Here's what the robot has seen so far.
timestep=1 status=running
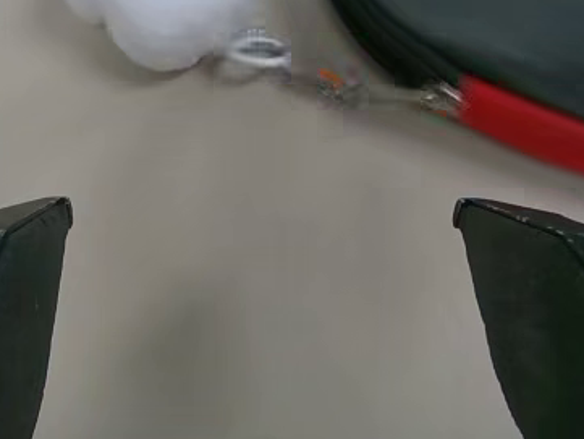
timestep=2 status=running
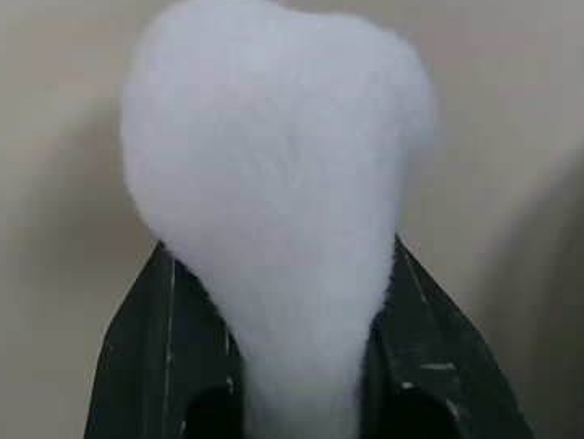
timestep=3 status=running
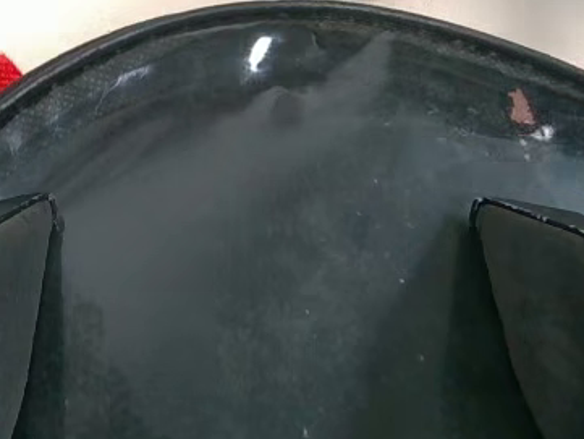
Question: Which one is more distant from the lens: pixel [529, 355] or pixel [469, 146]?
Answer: pixel [469, 146]

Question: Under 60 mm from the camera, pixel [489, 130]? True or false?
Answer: false

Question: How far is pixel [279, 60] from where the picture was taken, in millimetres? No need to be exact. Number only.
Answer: 119

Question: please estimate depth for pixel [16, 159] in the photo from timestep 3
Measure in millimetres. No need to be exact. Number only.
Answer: 99

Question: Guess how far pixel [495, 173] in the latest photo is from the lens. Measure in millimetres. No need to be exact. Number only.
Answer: 118

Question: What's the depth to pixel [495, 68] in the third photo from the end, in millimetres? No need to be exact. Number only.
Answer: 169

